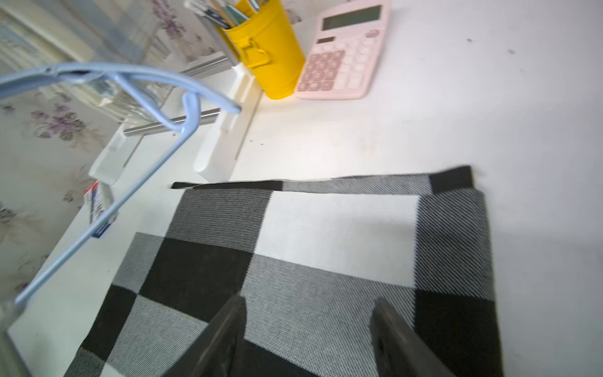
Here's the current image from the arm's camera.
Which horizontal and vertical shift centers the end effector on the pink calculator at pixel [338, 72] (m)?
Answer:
0.048 m to the right and 0.090 m up to line up with the pink calculator.
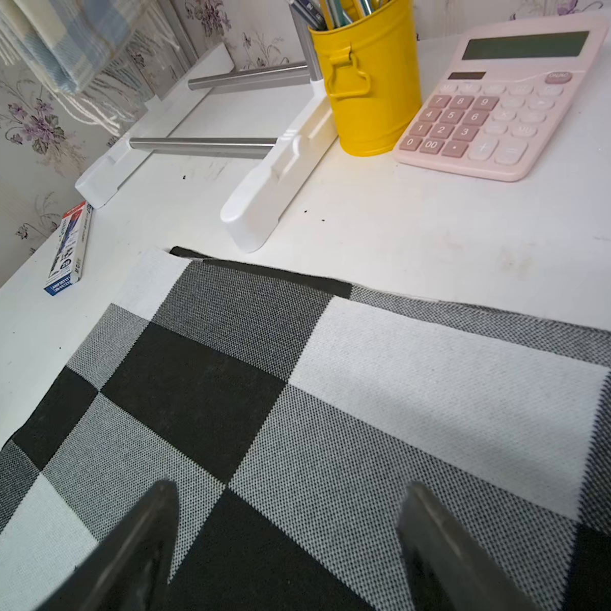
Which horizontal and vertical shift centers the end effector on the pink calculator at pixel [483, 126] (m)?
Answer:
0.172 m to the right and 0.084 m up to line up with the pink calculator.
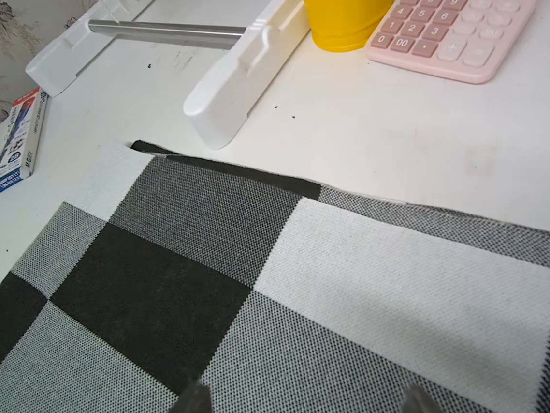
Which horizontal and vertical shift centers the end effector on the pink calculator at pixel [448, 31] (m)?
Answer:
0.126 m to the right and 0.095 m up to line up with the pink calculator.
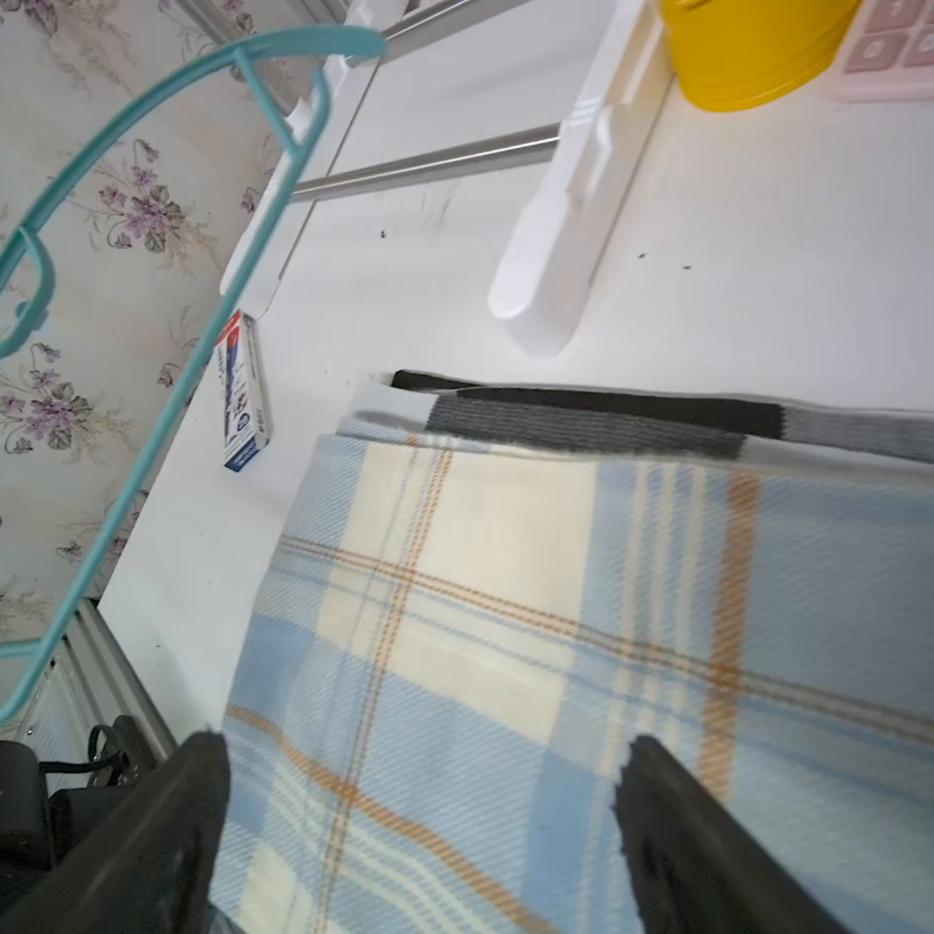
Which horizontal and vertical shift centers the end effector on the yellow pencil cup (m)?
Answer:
0.161 m to the right and 0.142 m up to line up with the yellow pencil cup.
